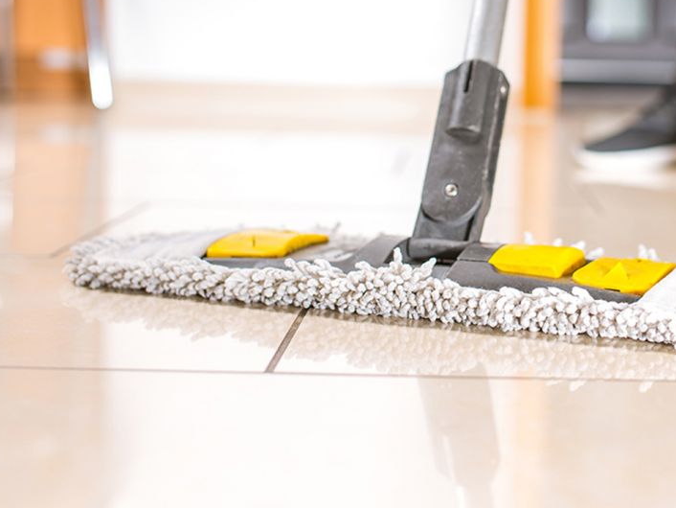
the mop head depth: 1.05 metres.
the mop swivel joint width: 0.04 metres.
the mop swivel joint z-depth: 1.14 metres.
